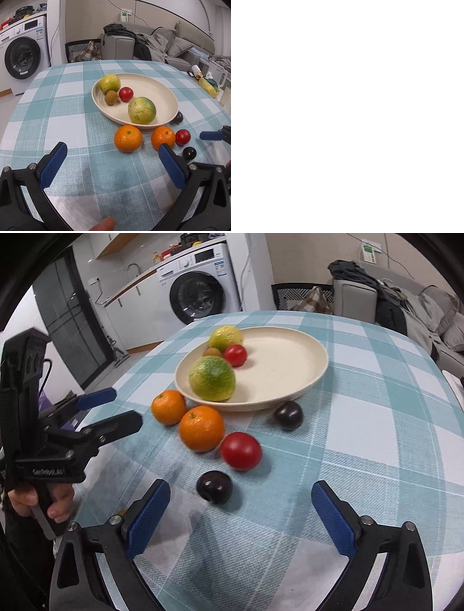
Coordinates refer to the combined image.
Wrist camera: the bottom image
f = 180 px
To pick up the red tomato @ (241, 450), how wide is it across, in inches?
Just about 1.2in.
